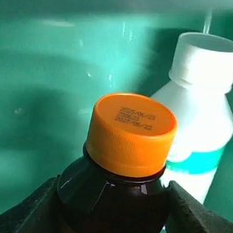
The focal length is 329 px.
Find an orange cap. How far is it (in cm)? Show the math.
Position in the image: (132, 132)
Opposite edges: (89, 126), (171, 144)
Size in pixels = sqrt((171 - 89)**2 + (144 - 126)**2) = 84 px
Actual size ~ 2.7 cm
Distance = focal length * actual size / size in pixels = 329 * 2.7 / 84 = 10.6 cm
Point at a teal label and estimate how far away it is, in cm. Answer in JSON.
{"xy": [197, 162], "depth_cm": 15.6}
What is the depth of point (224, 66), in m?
0.139
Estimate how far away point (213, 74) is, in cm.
14.0
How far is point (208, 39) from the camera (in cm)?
14.7
